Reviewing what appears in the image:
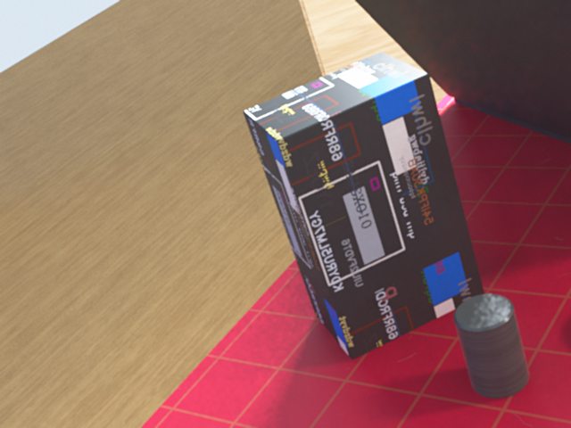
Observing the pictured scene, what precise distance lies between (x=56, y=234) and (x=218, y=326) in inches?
38.64

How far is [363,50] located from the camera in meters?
1.925

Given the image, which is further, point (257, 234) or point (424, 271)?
point (257, 234)

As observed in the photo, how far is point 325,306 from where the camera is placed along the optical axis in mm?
625

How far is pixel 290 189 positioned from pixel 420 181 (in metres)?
0.084

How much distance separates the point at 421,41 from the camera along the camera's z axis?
814 millimetres

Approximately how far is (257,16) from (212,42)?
0.972 ft

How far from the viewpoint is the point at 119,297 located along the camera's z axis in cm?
256.5

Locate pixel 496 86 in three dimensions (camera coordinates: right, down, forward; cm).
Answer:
(17.6, -10.6, 78.2)

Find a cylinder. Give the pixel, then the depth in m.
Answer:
[492,345], 0.525 m

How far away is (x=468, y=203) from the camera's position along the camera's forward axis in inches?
29.36

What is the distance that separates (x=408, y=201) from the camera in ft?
1.929

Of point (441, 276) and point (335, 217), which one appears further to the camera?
point (441, 276)

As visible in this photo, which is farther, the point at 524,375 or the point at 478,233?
the point at 478,233

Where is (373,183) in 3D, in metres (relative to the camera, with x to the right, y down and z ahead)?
(0.054, -0.019, 0.575)

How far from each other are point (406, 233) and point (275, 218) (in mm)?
2094

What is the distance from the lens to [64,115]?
413.4 cm

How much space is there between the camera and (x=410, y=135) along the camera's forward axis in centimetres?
57.1
